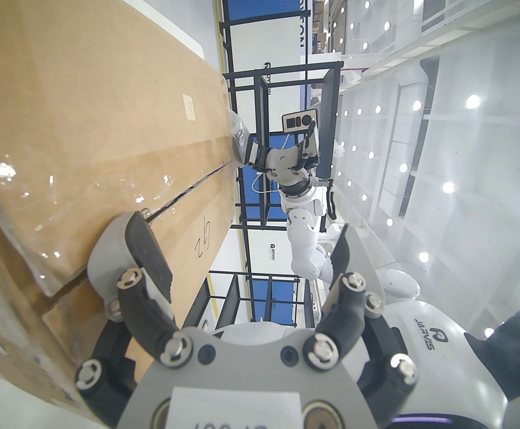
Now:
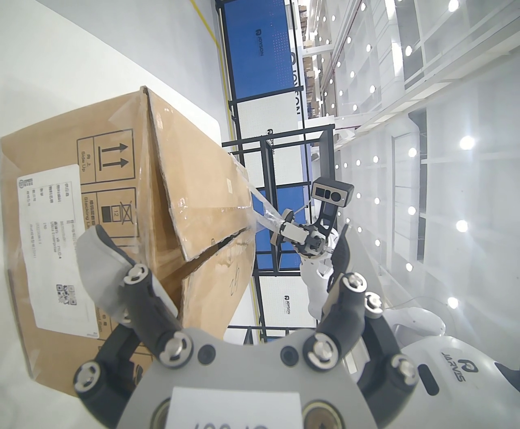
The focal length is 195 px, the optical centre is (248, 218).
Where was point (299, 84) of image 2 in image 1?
[305, 8]
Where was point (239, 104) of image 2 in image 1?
[232, 27]
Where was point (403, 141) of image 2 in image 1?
[409, 92]
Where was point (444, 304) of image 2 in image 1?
[415, 258]
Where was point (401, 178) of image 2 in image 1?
[400, 132]
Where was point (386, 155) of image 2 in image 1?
[389, 105]
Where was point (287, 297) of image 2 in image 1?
[272, 245]
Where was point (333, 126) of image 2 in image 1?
[341, 63]
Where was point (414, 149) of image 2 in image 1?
[419, 102]
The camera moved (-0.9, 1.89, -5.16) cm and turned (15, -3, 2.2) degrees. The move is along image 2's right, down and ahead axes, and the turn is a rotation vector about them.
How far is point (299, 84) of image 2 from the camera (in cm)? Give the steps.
Same point in image 1: (305, 8)
Lens distortion: too large to triangulate
Estimated depth ≈ 279.2 cm
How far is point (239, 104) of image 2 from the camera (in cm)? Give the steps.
Same point in image 1: (232, 27)
Lens distortion: too large to triangulate
Estimated depth ≈ 301.5 cm
